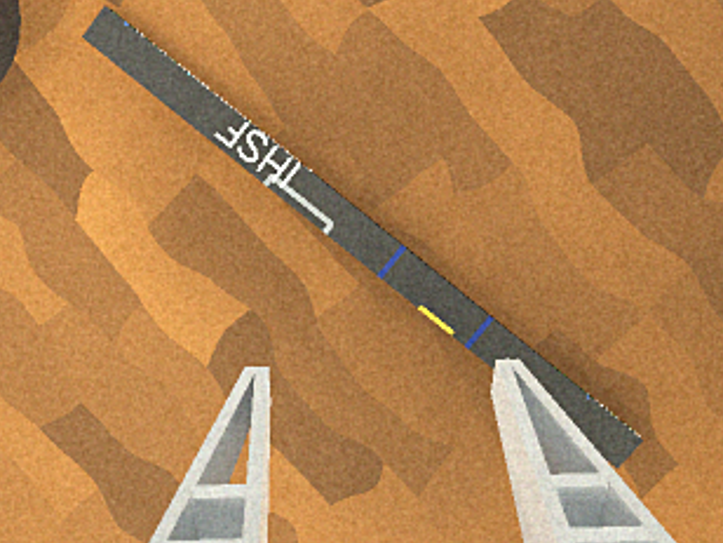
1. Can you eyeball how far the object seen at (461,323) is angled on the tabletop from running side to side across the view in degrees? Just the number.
39
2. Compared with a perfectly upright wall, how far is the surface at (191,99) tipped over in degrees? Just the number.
89
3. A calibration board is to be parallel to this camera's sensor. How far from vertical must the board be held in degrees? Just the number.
83
